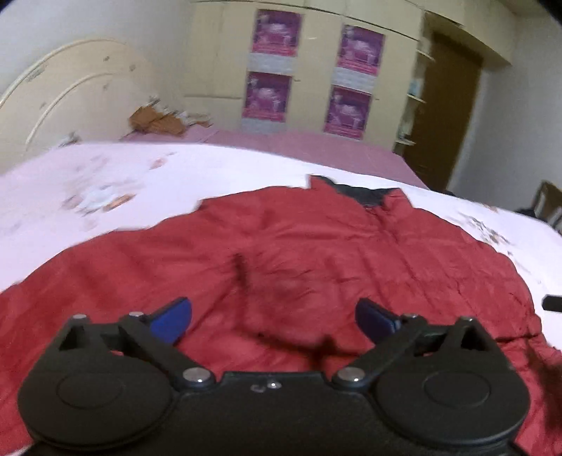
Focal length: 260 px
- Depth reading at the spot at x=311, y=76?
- Roughly 1.95 m.
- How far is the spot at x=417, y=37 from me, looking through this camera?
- Roughly 1.57 m.
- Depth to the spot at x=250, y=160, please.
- Roughly 0.48 m.
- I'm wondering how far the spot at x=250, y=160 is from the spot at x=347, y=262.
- Roughly 0.30 m.
